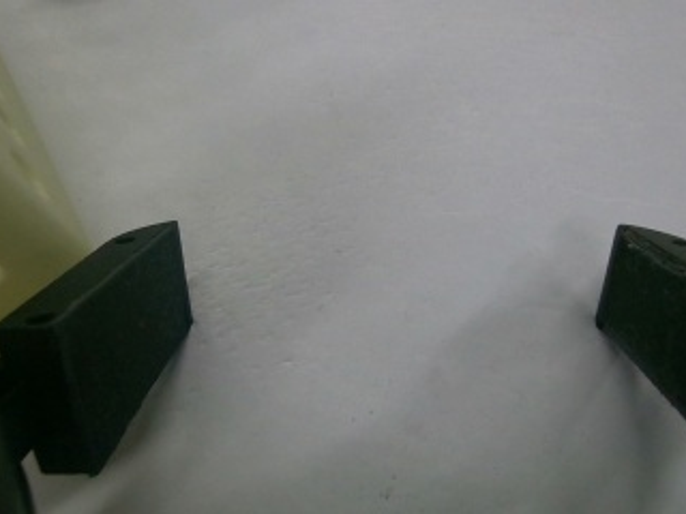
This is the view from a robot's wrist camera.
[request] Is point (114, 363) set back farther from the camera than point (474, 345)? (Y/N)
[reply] N
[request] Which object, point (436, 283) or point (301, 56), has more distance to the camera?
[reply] point (301, 56)
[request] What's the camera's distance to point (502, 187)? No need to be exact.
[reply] 11 centimeters
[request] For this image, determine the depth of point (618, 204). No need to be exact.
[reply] 11 centimeters
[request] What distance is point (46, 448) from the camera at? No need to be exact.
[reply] 6 centimeters
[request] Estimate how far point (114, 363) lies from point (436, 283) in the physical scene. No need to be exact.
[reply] 6 centimeters
